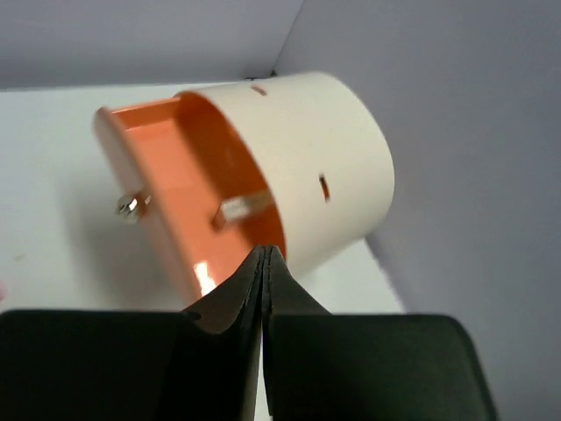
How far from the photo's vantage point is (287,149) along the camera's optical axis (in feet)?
0.943

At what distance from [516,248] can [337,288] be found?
24.9 centimetres

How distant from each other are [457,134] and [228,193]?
0.317 m

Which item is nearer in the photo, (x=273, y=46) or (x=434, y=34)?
(x=434, y=34)

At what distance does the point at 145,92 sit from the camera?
56.8 centimetres

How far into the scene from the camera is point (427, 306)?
0.548 m

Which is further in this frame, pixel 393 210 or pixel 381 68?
pixel 393 210

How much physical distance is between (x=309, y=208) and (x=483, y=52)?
30.4cm

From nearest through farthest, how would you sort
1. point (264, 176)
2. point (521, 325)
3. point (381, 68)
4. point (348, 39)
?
point (264, 176) < point (521, 325) < point (381, 68) < point (348, 39)

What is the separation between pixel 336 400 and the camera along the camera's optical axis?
1.15 inches

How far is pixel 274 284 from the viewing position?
9.9 centimetres

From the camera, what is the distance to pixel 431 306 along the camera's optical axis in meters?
0.542

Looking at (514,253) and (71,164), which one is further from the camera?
(71,164)

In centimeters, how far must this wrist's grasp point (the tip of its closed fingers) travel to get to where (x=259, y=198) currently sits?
16.3

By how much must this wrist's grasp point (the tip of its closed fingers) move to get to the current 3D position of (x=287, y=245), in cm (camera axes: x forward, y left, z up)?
(13.5, -1.2, -0.8)

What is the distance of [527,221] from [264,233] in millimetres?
319

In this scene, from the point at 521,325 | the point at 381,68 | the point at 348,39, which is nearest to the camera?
the point at 521,325

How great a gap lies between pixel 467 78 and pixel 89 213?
0.512m

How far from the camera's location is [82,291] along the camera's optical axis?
40.8 cm

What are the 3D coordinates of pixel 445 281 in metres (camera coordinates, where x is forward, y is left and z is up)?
(0.511, -0.247, -0.098)

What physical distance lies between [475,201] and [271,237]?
0.302 metres

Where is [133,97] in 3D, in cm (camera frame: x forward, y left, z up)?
(55.5, 24.0, 19.2)

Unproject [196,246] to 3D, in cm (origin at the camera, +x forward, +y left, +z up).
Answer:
(29.8, 7.3, -2.7)

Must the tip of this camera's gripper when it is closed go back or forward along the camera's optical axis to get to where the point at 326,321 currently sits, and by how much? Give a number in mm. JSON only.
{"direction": "back", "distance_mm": 116}

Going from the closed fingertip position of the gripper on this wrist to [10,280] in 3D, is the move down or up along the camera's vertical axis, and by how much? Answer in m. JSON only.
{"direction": "down", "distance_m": 0.056}

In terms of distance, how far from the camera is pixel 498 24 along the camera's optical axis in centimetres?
38.1

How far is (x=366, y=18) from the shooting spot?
1.714 feet
